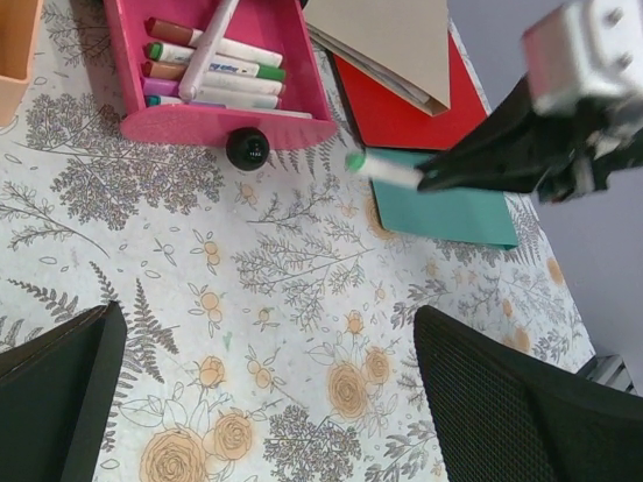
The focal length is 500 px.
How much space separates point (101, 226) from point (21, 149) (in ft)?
0.20

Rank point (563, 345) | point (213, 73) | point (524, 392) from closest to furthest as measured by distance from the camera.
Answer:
point (524, 392)
point (213, 73)
point (563, 345)

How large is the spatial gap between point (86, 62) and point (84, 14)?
0.04 meters

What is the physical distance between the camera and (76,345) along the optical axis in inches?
4.24

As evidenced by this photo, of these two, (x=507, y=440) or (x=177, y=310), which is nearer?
(x=507, y=440)

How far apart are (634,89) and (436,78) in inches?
14.09

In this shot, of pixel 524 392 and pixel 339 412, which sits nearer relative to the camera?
pixel 524 392

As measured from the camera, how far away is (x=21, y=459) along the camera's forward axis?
8.4cm

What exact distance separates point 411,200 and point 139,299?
12.35 inches

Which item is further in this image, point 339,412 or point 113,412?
point 339,412

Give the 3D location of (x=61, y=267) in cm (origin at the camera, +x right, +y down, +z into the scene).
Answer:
(-13.9, 1.4, 25.3)

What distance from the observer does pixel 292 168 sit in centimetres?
41.3

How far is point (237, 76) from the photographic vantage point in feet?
1.21

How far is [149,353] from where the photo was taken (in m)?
0.27

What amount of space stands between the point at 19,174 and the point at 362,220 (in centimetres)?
28.2

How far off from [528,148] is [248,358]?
20.8cm

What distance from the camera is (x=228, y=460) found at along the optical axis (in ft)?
0.93

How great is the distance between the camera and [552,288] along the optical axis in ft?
2.28

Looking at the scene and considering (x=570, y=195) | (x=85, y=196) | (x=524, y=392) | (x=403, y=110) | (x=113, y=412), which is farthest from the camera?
(x=403, y=110)

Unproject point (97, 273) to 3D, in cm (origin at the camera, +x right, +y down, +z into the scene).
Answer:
(-12.4, 1.8, 26.6)

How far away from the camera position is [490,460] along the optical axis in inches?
3.86

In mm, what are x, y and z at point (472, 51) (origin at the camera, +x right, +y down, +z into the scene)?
(243, -309, 845)

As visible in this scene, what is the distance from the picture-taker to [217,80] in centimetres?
35.5
